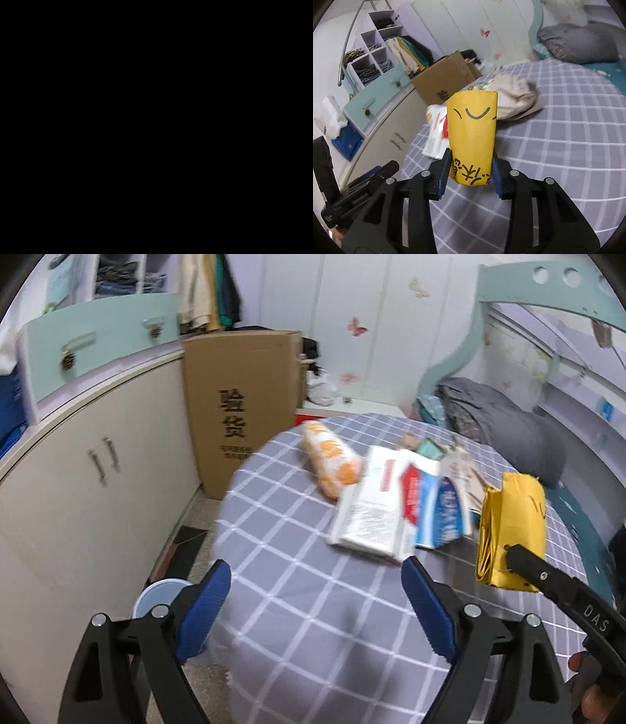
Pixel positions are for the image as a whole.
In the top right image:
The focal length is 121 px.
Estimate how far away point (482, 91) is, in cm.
9.9
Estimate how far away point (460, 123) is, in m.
0.102
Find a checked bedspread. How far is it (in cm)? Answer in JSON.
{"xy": [557, 156], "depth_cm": 11.9}
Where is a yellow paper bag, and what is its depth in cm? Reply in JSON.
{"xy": [472, 137], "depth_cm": 9.9}
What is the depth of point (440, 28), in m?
1.173
